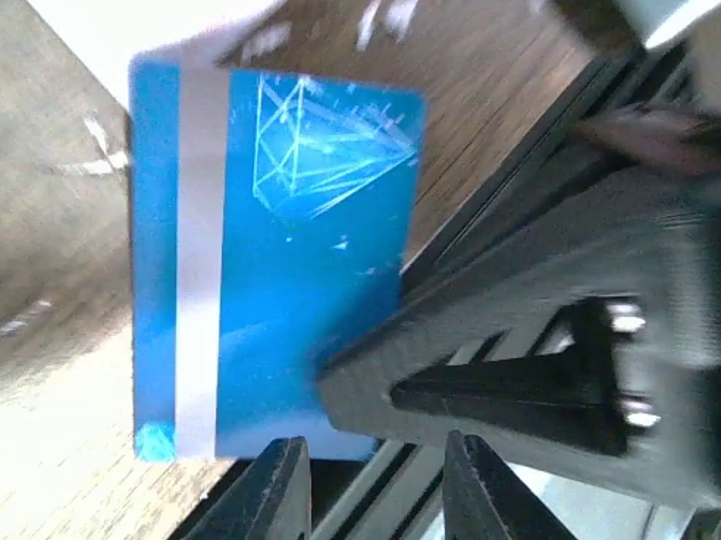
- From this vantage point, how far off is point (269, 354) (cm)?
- Its depth is about 12.2 centimeters.
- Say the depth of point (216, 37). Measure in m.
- It's about 0.113 meters away.
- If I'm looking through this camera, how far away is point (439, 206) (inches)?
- Approximately 6.9 inches.
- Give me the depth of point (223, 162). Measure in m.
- About 0.106 meters from the camera.
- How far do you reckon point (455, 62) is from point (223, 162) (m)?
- Roughly 0.085 meters in a straight line.
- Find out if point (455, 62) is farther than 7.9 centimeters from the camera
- yes
